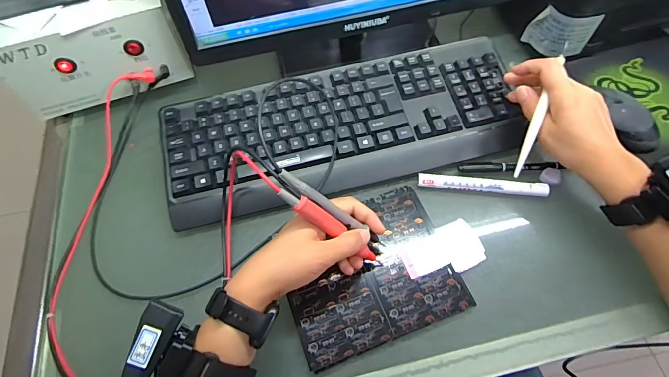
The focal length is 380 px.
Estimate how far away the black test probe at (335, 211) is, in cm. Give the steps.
Opposite edges: (280, 172), (378, 242)
Actual span parallel to the image plane ≈ 11.1 cm
Apparent span = √((378 - 280)² + (242 - 172)²) = 120 px
Distance from the camera = focal length · actual span / apparent span = 380 · 11.1 / 120 = 35.1 cm
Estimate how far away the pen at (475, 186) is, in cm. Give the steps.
Opposite edges: (417, 179), (549, 190)
Actual span parallel to the image plane ≈ 15.2 cm
Apparent span = √((549 - 417)² + (190 - 179)²) = 132 px
Distance from the camera = focal length · actual span / apparent span = 380 · 15.2 / 132 = 43.8 cm
